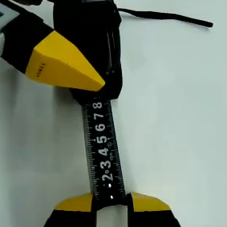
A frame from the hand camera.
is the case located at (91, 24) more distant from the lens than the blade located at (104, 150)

No.

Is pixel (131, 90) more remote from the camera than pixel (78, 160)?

Yes.

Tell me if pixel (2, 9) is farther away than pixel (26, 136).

No.

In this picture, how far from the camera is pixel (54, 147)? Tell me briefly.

That's 0.141 metres.

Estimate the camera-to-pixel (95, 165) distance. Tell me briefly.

0.117 metres from the camera.

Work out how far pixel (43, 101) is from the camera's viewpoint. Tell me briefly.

Looks like 0.159 metres.

